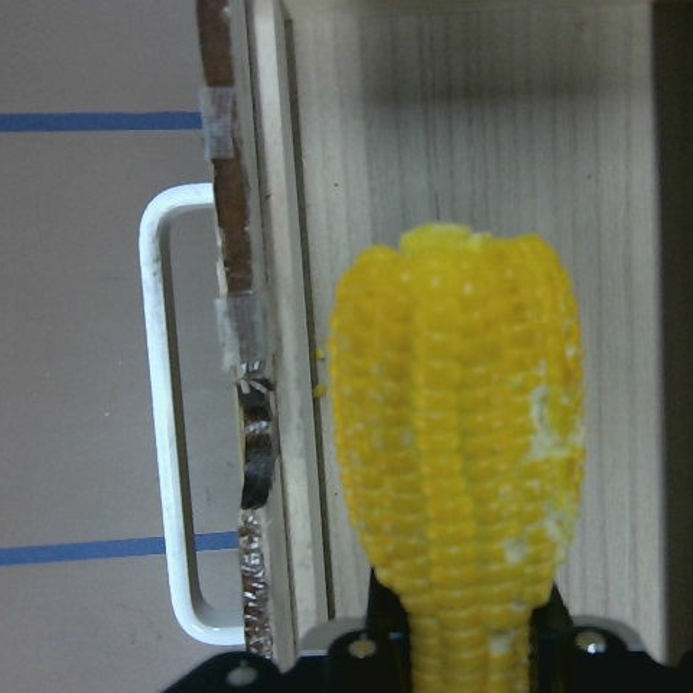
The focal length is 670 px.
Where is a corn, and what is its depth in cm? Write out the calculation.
Pixel: (455, 352)
Edges: (339, 462), (583, 454)
Size in pixels = sqrt((583 - 339)^2 + (462 - 454)^2) = 244 px
Actual size ≈ 4.5 cm
Depth = focal length * actual size / size in pixels = 670 * 4.5 / 244 = 12.4 cm
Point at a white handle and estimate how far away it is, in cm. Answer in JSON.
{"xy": [215, 627], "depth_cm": 24.7}
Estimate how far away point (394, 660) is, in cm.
10.7
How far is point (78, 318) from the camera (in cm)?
37.3
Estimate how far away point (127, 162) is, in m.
0.37
